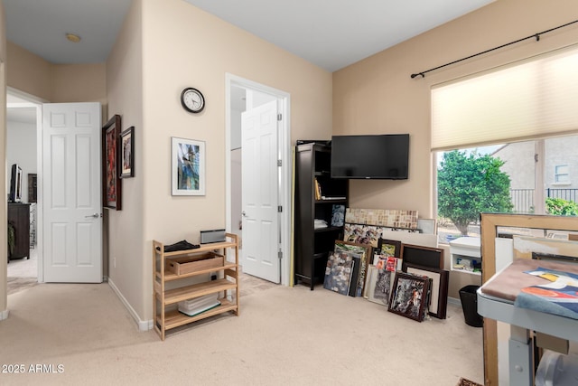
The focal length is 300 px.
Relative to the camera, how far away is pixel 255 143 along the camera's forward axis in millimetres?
4035

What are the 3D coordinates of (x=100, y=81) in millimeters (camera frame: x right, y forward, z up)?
(-2544, 3992, 1501)

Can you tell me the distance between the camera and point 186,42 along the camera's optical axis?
2.73 metres

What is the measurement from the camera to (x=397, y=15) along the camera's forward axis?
2938mm

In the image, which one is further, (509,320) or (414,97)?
(414,97)

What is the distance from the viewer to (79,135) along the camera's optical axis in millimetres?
3805

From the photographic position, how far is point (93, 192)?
12.5 feet

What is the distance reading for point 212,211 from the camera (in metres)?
2.90

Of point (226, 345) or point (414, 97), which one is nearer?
point (226, 345)

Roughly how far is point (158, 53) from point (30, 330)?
2.56 metres

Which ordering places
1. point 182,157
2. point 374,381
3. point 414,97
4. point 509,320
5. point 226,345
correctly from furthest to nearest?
point 414,97 > point 182,157 > point 226,345 > point 374,381 > point 509,320

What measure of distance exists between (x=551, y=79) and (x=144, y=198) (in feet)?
11.7

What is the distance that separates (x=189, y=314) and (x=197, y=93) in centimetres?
198

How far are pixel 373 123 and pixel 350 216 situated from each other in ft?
3.95

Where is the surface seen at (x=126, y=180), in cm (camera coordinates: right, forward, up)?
(-161, 293, 13)

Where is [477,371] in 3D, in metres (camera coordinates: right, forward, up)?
(1.20, 1.89, -1.14)

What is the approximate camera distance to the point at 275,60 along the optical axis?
140 inches

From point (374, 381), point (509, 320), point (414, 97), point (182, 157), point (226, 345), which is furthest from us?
point (414, 97)

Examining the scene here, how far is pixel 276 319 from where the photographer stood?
2.68 m

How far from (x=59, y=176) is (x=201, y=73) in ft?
8.19

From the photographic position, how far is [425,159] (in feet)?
10.7

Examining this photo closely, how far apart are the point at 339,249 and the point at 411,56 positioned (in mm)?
2396

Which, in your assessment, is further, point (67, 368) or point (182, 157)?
point (182, 157)
